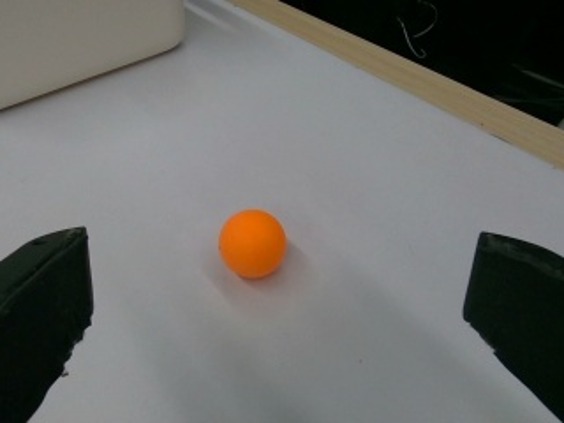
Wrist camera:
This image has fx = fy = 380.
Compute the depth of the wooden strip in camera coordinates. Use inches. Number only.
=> 13.7
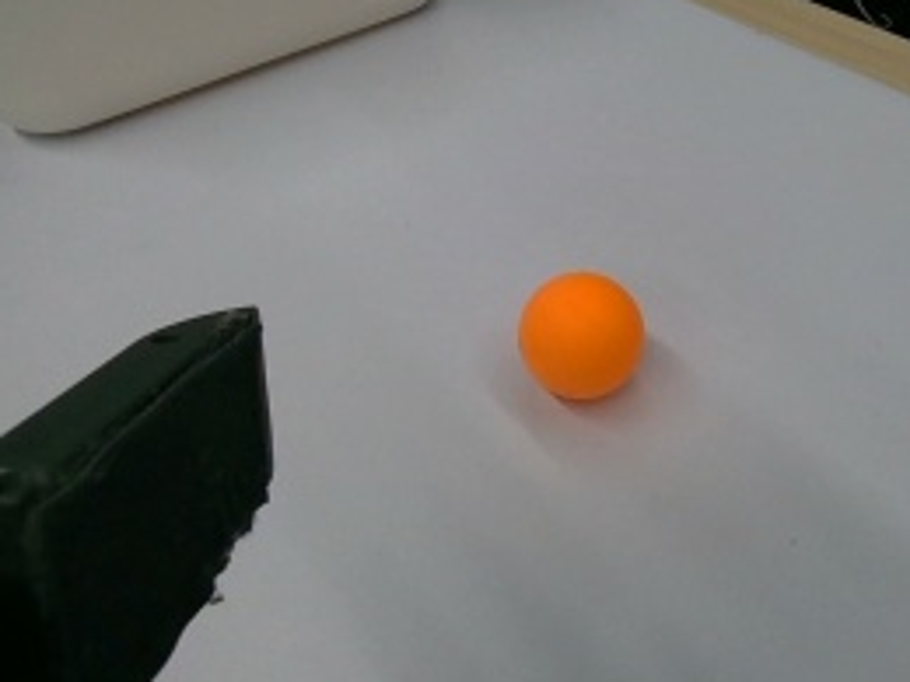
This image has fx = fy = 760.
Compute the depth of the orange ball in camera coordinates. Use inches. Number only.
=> 8.9
